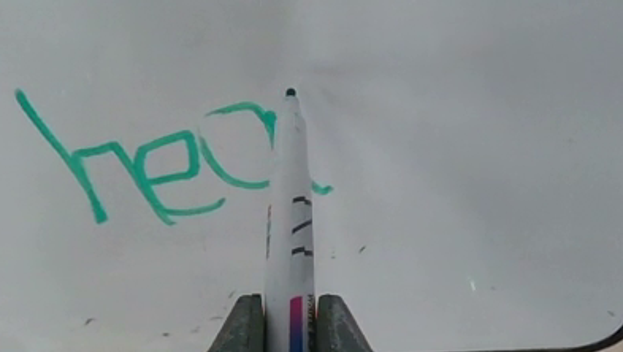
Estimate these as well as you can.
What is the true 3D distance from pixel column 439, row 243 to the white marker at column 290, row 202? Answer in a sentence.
The distance is about 10.3 cm.
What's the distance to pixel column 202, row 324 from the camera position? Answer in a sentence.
Pixel column 202, row 324 sits about 27.9 cm away.
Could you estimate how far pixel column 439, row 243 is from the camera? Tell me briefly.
24.1 cm, roughly.
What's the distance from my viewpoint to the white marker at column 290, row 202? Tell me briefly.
Roughly 15.2 cm from the viewpoint.
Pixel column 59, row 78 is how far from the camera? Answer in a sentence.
It's 19.7 cm away.
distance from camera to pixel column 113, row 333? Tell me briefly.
Close to 28.6 cm.
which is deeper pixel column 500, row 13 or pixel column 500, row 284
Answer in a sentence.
I think pixel column 500, row 284.
